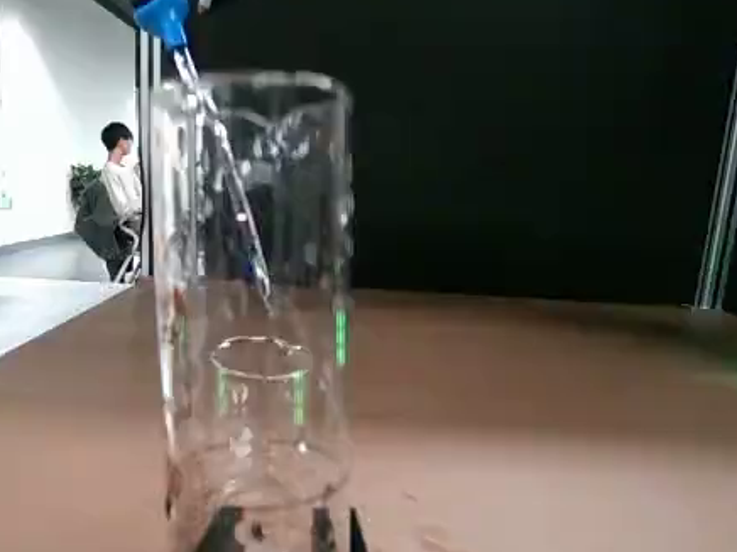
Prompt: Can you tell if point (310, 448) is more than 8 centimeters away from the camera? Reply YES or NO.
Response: YES.

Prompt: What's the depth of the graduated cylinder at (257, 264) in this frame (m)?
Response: 0.109 meters.

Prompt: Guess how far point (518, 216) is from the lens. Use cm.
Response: 138.3 centimeters.

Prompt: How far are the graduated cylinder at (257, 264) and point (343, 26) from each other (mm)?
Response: 1294 millimeters.

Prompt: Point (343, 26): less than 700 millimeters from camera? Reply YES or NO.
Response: NO.

